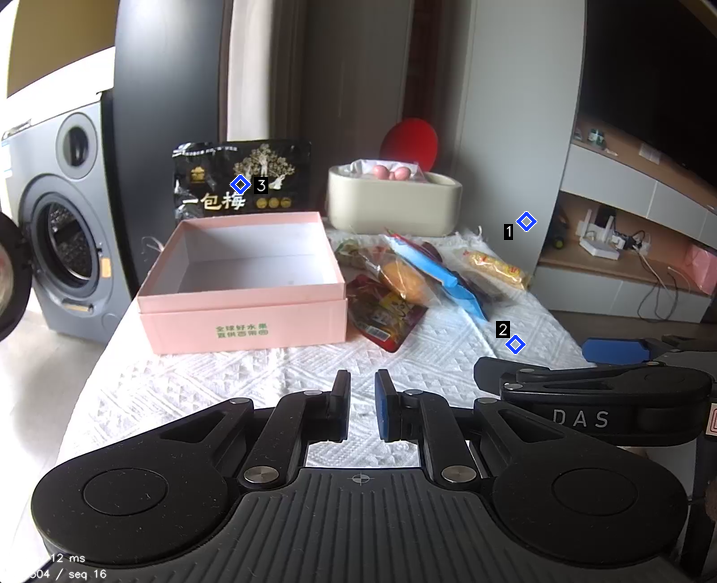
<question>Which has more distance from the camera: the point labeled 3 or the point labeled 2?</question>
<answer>point labeled 3</answer>
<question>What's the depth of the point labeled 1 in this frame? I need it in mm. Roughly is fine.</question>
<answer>1152</answer>
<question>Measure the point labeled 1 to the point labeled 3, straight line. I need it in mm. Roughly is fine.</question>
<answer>1062</answer>
